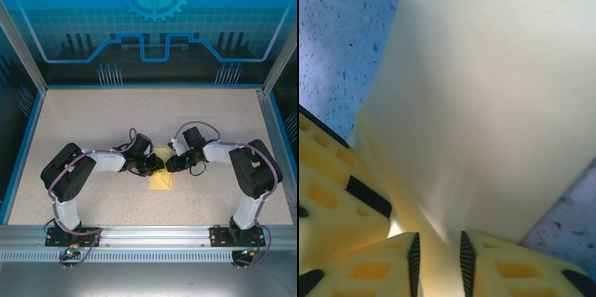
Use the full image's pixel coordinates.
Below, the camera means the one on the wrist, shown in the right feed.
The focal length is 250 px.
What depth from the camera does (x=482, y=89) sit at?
0.090 meters

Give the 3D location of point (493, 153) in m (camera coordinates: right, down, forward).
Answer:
(0.016, 0.002, 0.089)

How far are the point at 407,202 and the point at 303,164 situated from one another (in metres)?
0.048

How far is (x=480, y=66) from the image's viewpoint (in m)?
0.091

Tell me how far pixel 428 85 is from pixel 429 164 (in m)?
0.033

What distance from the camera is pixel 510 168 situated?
0.085 meters

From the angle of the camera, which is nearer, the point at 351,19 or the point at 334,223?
the point at 334,223

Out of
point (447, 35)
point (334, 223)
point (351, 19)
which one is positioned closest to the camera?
point (334, 223)

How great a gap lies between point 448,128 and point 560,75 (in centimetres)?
4.2

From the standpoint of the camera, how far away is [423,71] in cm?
10.5

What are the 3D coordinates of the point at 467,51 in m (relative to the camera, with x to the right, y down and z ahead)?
(0.007, -0.036, 0.093)

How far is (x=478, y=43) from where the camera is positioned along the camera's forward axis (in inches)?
3.57

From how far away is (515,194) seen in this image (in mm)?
85

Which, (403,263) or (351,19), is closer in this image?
(403,263)

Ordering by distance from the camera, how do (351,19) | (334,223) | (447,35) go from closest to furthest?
(334,223) < (447,35) < (351,19)

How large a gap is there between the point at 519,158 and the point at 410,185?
50mm

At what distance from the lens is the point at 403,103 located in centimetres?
11.1

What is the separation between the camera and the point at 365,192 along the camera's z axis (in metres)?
0.097

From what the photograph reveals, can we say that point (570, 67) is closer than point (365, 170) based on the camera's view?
Yes

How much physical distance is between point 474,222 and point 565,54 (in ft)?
0.208

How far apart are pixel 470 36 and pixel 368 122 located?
0.210 feet

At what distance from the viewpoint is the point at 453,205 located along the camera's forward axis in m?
0.098

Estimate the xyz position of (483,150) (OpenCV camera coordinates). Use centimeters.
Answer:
(1.3, 0.1, 9.1)
